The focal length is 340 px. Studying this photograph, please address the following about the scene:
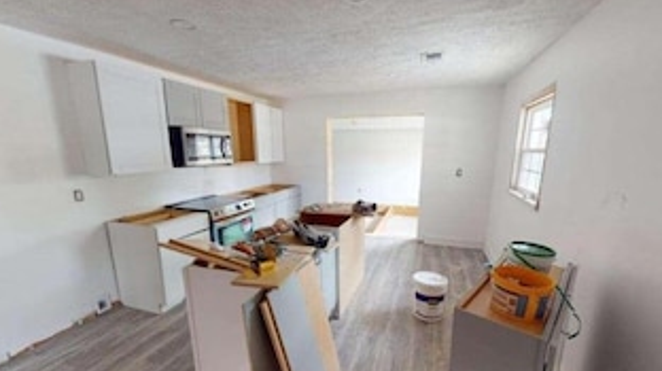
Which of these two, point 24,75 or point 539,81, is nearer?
point 24,75

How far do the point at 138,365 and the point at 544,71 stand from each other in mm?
4001

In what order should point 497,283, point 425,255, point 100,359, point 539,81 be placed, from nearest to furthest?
point 497,283, point 100,359, point 539,81, point 425,255

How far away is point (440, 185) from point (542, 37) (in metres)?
2.33

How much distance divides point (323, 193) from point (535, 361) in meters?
4.28

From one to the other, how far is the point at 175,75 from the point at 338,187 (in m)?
3.93

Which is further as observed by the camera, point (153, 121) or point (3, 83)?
point (153, 121)

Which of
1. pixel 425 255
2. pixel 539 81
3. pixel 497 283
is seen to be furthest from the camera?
pixel 425 255

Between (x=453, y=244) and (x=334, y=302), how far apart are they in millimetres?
2616

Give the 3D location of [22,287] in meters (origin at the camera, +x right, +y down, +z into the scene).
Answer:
(-2.29, 0.80, 2.55)

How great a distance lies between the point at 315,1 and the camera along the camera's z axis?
2.07 m

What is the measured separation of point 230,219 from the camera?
3.62 m

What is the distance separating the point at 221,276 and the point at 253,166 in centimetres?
343

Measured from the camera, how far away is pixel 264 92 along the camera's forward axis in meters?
4.92

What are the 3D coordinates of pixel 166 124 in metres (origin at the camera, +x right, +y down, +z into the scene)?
(-1.53, -0.53, 3.30)

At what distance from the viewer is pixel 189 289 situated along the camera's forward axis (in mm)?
1983

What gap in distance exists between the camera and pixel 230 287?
6.06ft

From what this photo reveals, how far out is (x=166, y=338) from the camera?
268 centimetres

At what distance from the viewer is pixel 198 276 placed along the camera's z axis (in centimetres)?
193

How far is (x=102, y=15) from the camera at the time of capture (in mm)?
2312

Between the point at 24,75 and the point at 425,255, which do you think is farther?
the point at 425,255

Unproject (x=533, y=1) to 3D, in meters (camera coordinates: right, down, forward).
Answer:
(1.22, -1.07, 2.08)

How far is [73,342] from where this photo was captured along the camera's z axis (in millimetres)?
2658
